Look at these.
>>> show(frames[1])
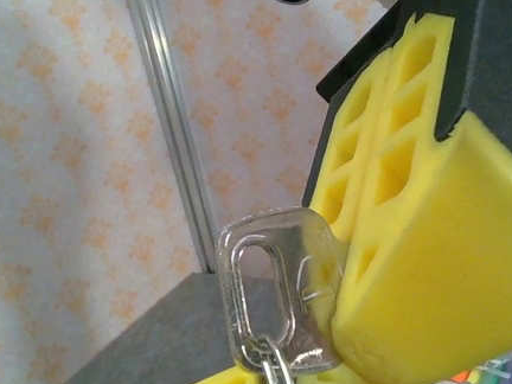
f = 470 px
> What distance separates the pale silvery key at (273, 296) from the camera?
About 6.9 cm.
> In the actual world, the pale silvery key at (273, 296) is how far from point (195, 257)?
About 84.2 cm.
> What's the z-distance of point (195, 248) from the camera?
About 89.0 cm.
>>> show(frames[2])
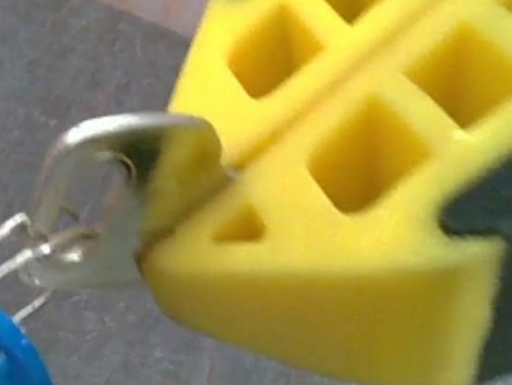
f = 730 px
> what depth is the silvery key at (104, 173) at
About 7.3 cm.
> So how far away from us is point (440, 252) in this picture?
About 6.9 cm.
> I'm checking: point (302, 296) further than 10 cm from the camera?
No.
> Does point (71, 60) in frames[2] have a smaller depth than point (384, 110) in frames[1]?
No.
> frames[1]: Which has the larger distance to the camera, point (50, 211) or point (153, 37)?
Point (153, 37).
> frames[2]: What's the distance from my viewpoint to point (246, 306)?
About 8.3 cm.
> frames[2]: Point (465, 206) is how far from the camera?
About 7.0 cm.
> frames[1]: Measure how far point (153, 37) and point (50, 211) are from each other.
About 32.5 cm.
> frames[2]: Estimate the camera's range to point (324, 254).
About 7.4 cm.
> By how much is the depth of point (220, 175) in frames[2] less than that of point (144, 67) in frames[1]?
70.7 cm.
